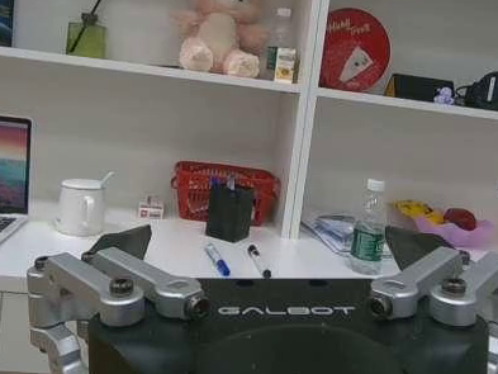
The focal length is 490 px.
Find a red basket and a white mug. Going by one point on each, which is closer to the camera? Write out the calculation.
Red basket: at (193, 175), depth ~ 110.9 cm
White mug: at (80, 218), depth ~ 91.2 cm
Depths: 91.2 < 110.9
Closer: white mug
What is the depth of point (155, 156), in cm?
126.8
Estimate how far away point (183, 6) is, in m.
1.248
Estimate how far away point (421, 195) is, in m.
1.359
